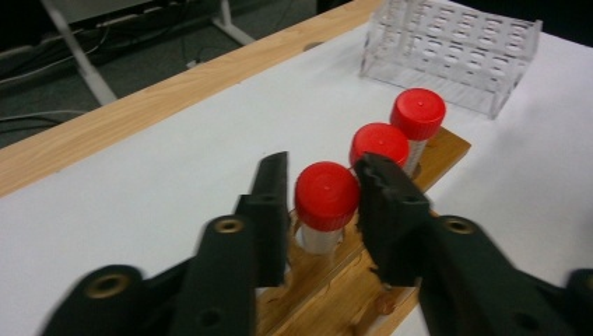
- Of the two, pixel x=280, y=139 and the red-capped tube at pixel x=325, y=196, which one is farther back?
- pixel x=280, y=139
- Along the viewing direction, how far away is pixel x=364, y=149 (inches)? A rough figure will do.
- 4 inches
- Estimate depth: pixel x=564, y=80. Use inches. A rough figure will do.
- 14 inches
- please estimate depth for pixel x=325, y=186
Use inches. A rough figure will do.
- 3 inches
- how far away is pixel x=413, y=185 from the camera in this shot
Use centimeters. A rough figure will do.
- 8 centimeters
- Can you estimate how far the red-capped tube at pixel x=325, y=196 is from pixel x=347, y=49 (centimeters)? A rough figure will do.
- 37 centimeters
